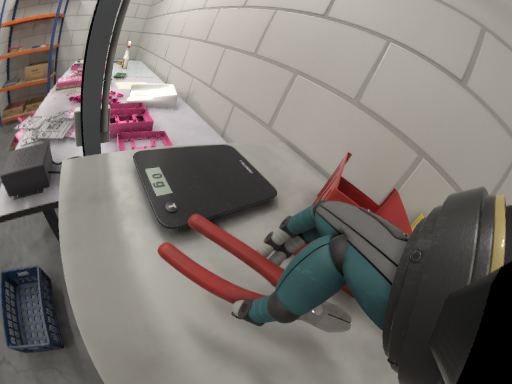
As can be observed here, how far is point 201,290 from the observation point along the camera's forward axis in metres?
0.184

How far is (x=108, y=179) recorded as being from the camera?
233 mm

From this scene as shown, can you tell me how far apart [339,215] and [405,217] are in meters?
0.281

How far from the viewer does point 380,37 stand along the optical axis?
329mm

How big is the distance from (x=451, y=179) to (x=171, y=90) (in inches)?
49.65

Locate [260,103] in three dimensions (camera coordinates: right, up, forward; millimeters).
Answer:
(17, 328, 669)

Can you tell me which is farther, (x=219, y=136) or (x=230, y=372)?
(x=219, y=136)

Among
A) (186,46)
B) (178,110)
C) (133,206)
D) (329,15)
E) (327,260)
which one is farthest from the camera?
(186,46)

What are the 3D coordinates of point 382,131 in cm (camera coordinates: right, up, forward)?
(32.5, 15.6, 40.9)

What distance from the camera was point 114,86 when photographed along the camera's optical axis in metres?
0.858

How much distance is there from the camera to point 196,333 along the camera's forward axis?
14.6 centimetres

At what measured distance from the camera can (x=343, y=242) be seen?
0.230ft

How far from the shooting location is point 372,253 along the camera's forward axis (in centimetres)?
5.4

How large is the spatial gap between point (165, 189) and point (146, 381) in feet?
0.757

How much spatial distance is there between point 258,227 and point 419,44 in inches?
23.41

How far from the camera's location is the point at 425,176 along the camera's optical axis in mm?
349

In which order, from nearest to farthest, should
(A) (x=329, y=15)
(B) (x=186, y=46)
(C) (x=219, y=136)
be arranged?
(A) (x=329, y=15)
(C) (x=219, y=136)
(B) (x=186, y=46)

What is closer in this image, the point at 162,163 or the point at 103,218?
the point at 103,218

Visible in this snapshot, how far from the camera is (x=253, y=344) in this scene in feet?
0.515

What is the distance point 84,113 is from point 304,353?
52.4 centimetres

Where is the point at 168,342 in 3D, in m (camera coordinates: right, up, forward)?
(-0.080, -0.138, 0.128)

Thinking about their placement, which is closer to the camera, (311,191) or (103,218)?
(103,218)

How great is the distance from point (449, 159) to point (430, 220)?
494 mm
